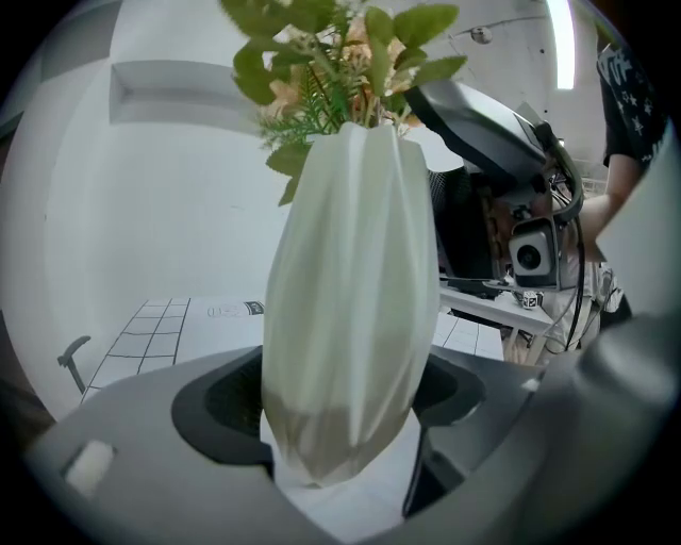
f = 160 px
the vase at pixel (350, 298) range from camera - 6.7 cm
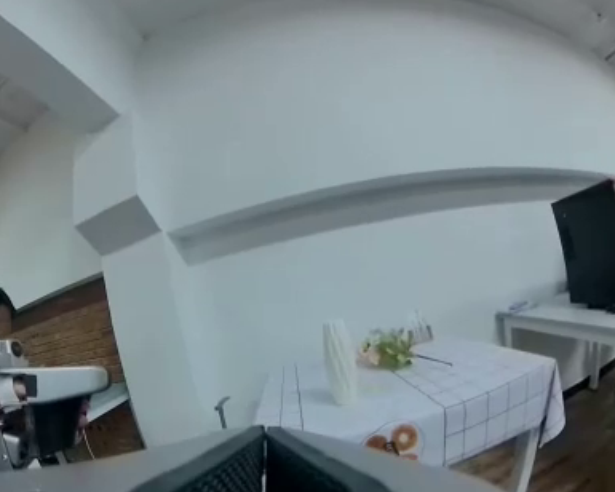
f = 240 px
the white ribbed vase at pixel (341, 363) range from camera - 51.3 cm
